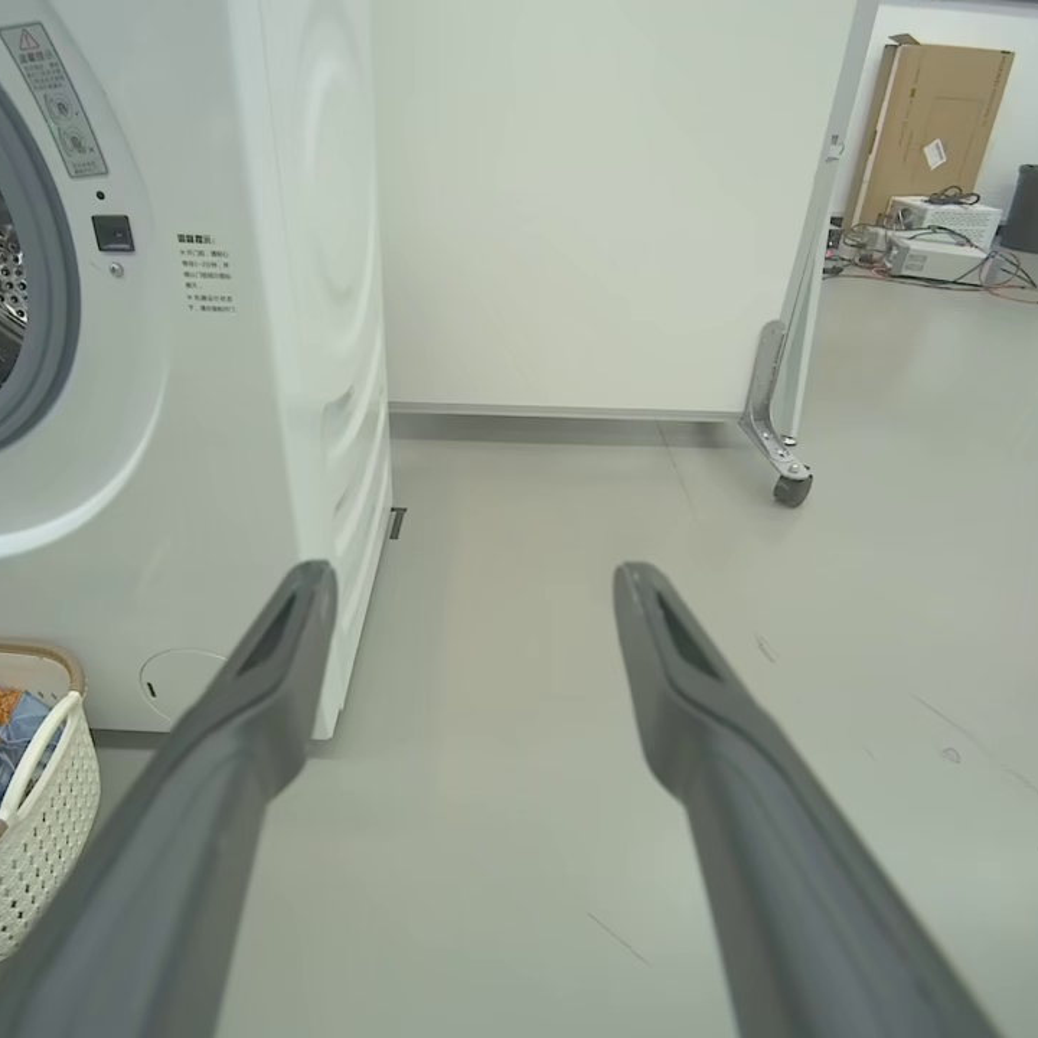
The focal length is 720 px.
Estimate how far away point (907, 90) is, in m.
2.405
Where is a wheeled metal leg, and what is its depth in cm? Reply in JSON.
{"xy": [757, 415], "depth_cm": 114.0}
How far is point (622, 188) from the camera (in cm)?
95.9
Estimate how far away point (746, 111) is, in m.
0.896
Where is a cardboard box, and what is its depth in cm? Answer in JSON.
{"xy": [937, 95], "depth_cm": 241.3}
